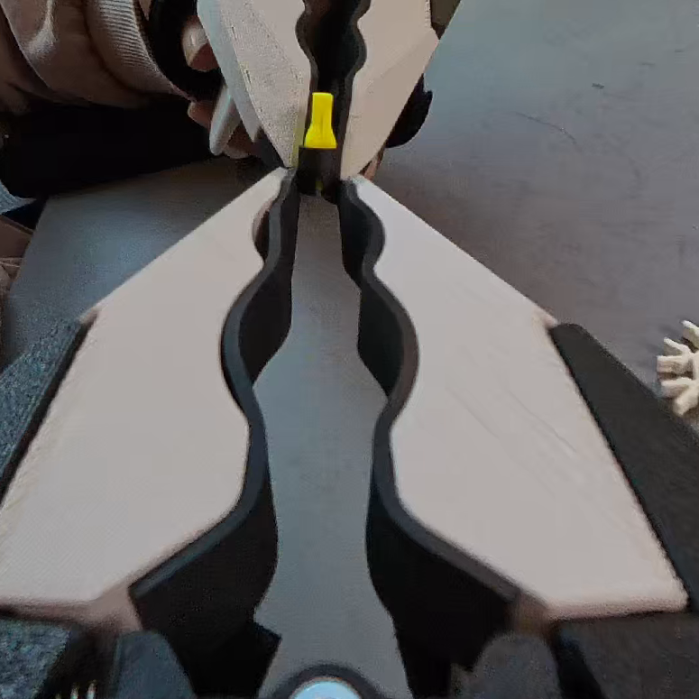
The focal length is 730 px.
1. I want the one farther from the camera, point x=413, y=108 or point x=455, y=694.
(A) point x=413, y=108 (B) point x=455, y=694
(A)
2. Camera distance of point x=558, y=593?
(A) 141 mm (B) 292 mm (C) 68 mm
(C)
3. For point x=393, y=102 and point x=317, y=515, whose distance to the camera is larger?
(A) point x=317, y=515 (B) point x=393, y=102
(A)
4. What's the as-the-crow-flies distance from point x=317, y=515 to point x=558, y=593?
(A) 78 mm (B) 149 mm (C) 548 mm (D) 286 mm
(B)
